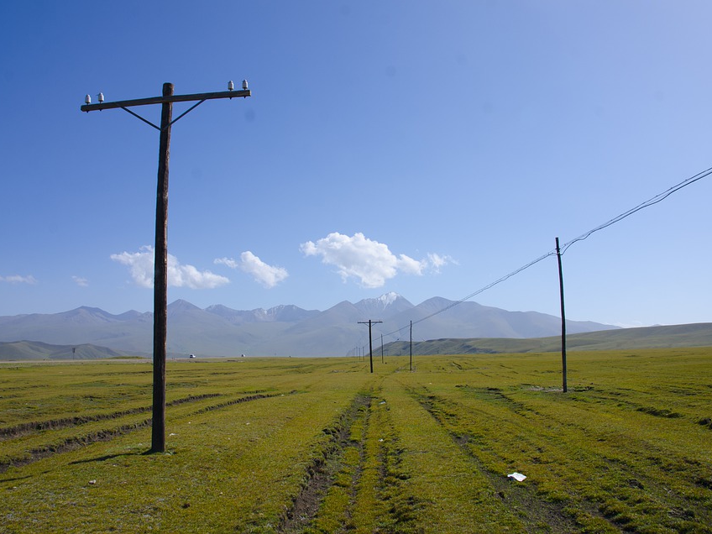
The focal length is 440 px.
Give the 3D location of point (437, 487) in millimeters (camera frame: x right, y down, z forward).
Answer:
(2718, 7388, 14765)

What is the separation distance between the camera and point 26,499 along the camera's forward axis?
538 inches

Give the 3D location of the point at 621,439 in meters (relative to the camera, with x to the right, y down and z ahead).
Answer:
(11.94, 7.77, 19.65)

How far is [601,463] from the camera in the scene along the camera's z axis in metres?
16.4

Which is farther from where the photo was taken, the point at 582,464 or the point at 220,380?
the point at 220,380

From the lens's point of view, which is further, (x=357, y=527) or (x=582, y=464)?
(x=582, y=464)

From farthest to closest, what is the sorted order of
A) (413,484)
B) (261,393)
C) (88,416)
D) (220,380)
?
1. (220,380)
2. (261,393)
3. (88,416)
4. (413,484)

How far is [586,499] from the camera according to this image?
13.2 metres

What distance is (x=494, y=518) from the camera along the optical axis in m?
12.0

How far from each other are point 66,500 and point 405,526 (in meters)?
10.1

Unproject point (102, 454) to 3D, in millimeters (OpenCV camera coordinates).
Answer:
(-10971, 8137, 19402)

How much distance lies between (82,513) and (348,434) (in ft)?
50.5

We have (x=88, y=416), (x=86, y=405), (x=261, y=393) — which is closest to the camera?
(x=88, y=416)

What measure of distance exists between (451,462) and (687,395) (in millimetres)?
25799

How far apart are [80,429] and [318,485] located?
66.3 ft

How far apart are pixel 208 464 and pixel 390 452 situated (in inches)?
317

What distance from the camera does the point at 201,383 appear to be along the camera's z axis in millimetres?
68000

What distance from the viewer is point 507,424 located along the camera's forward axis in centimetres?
2559

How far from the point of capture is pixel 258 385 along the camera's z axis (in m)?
61.5

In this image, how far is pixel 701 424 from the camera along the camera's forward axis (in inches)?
896

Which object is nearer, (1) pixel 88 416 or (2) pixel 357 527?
(2) pixel 357 527

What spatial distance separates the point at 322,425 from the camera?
88.0ft

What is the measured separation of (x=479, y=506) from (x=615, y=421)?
15.6m
